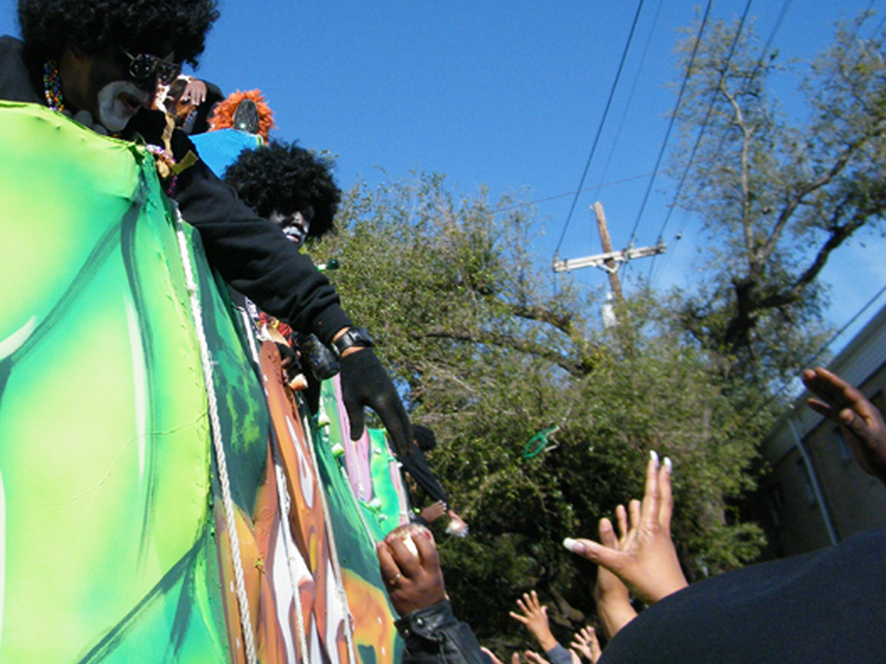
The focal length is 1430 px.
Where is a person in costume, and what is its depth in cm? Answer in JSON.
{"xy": [118, 83], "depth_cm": 223.8}
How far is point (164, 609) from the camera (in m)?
1.782
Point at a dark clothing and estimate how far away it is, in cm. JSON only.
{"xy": [192, 191], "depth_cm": 236.0}
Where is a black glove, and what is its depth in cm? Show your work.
Pixel: (373, 396)
Opposite edges: (347, 354), (405, 449)
Span in pixels = sqrt((405 - 347)^2 + (449 - 354)^2) = 111 px
Real span: about 18.9 cm
Distance = focal length * real span / span in pixels = 1430 * 18.9 / 111 = 243.5 cm
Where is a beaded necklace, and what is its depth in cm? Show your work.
Pixel: (155, 150)
Opposite edges: (44, 80), (186, 169)
Span in pixels = sqrt((186 - 44)^2 + (169 - 80)^2) = 168 px
Real span: about 26.0 cm
Distance = focal length * real span / span in pixels = 1430 * 26.0 / 168 = 221.3 cm
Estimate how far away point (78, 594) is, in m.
1.734
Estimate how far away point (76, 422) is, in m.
1.815
